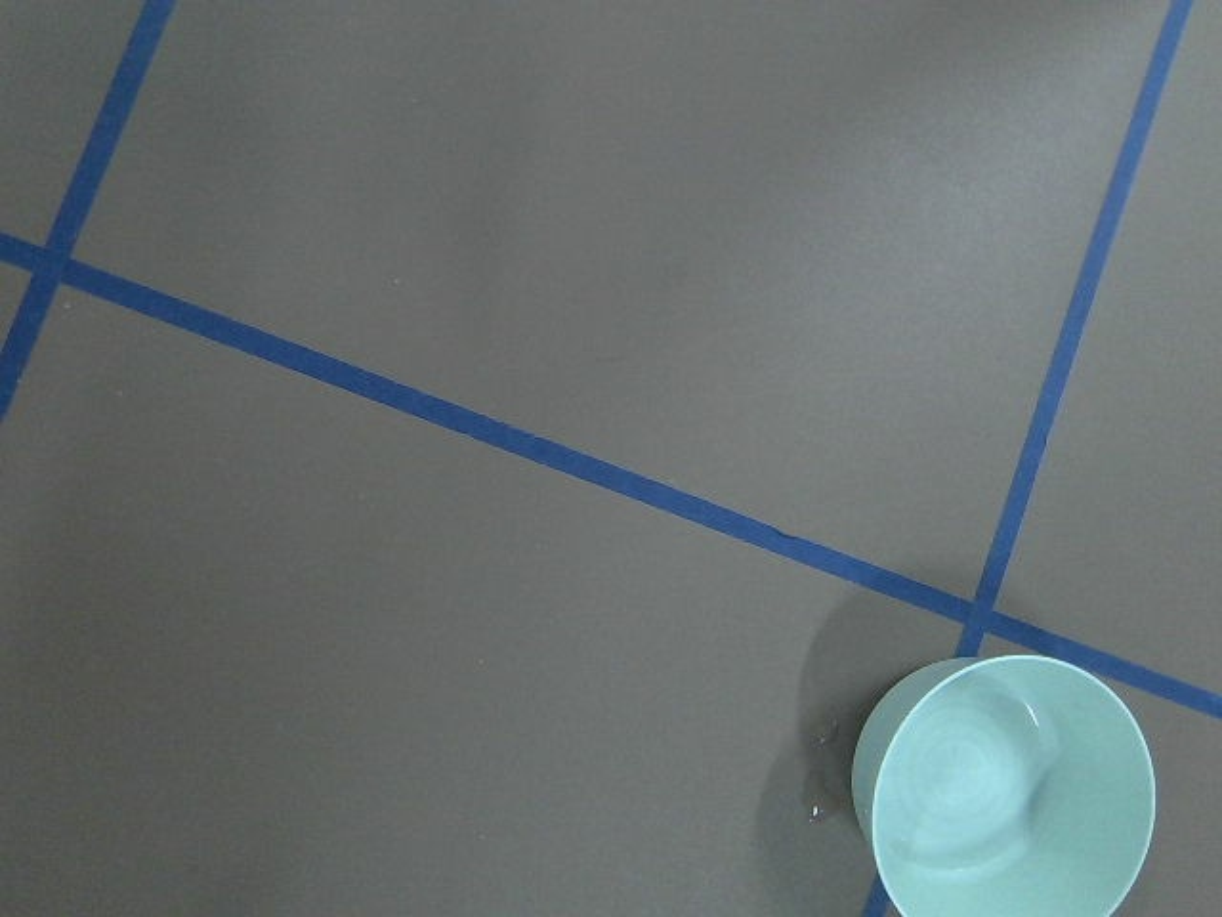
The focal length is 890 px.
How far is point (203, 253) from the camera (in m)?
0.341
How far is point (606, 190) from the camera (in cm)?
36.2
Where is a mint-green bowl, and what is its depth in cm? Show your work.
Position in the image: (1003, 772)
Edges: (854, 786), (1154, 786)
Size in pixels = 1154 − 854 = 300 px
Physical size ≈ 11.7 cm
Distance = focal length × physical size / size in pixels = 890 × 11.7 / 300 = 34.7 cm
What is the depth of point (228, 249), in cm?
34.2
